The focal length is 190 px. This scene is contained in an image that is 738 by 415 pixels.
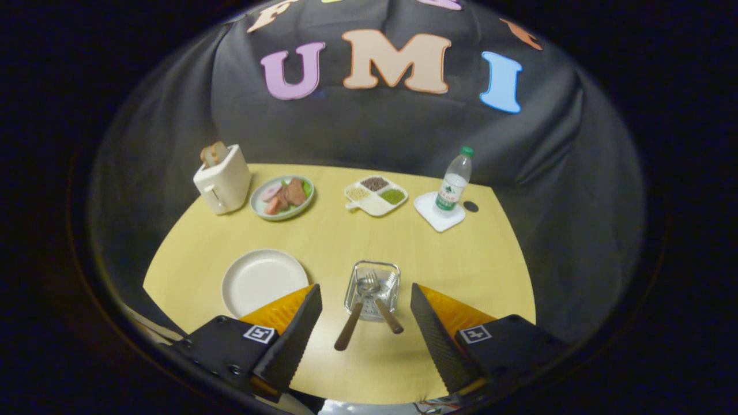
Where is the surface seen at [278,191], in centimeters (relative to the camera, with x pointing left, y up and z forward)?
(29.4, 8.4, 53.4)

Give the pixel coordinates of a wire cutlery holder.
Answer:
(373, 288)

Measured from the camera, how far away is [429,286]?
0.35 m

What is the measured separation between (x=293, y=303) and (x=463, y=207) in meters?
0.55

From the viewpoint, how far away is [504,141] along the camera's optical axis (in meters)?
0.51

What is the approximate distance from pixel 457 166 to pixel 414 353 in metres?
0.45

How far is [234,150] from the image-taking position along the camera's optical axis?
1.582 feet

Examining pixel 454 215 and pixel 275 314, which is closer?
pixel 275 314

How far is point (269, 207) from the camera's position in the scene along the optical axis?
18.71 inches

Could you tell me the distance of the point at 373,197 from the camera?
0.55 metres

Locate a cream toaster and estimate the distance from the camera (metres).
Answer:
[222, 180], 0.400 metres

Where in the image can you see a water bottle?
(454, 183)

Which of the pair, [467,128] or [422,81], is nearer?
[422,81]

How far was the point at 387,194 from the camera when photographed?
0.56 meters

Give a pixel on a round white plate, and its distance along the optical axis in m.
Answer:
(262, 280), 0.335 m

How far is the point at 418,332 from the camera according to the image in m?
0.28

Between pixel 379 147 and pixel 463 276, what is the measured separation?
0.56 m

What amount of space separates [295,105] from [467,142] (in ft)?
2.13

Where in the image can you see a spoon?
(357, 314)

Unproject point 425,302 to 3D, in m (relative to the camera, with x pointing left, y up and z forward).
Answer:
(-0.036, -0.069, 0.114)

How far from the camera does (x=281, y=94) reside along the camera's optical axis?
512 mm
